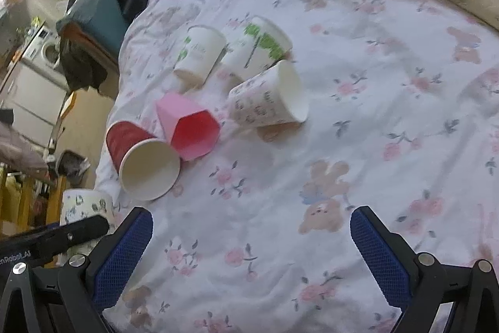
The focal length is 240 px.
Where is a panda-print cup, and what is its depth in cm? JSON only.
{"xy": [272, 97], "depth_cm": 23.3}
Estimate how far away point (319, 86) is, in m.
0.286
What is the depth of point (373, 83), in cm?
25.3
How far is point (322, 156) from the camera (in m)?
0.245
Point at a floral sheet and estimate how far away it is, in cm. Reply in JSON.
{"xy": [434, 124], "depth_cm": 19.8}
